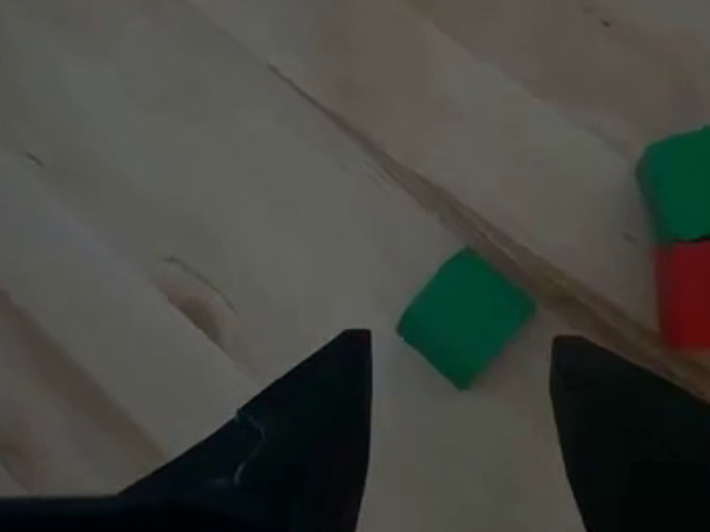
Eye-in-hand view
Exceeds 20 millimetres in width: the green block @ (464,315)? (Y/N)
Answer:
Y.
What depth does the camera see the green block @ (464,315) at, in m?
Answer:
0.21
